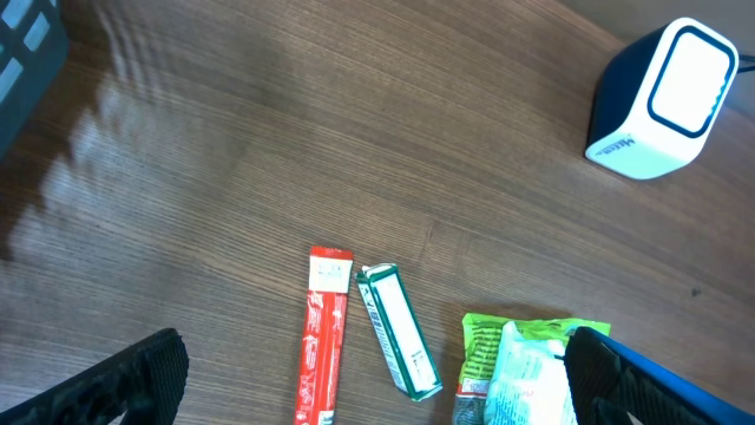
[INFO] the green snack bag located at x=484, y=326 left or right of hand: Right.
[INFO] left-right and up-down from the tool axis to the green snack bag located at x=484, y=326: 3.4 in right, 5.7 in down.
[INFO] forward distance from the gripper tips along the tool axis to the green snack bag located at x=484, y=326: 6.5 in.
